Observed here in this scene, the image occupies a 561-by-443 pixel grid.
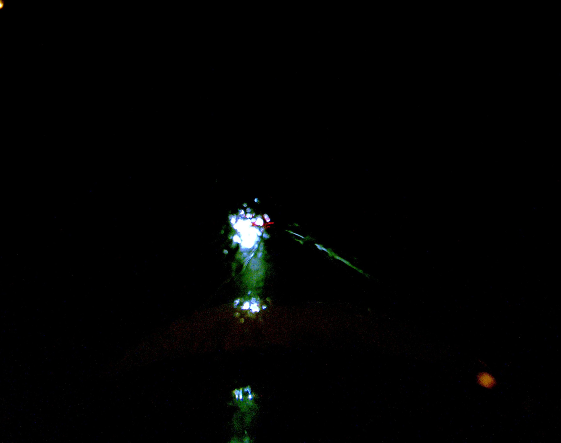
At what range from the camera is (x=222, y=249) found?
12.1 meters

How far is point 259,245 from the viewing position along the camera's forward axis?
550 inches

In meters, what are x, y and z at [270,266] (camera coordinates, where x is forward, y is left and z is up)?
(7.50, 0.49, -1.62)

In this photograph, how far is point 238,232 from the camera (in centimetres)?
3272

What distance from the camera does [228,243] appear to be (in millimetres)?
15170

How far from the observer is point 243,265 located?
7.71 metres

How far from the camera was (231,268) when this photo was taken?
6880 mm

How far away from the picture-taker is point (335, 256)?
8989 millimetres

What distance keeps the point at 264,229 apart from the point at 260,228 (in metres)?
0.90

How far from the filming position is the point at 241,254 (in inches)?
402

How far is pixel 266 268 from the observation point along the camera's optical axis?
7173 mm

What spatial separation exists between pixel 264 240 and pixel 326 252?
847 centimetres

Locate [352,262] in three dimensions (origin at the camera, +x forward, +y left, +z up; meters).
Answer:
(7.34, -2.40, -1.47)

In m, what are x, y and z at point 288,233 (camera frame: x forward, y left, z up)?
(27.94, -0.59, -1.71)
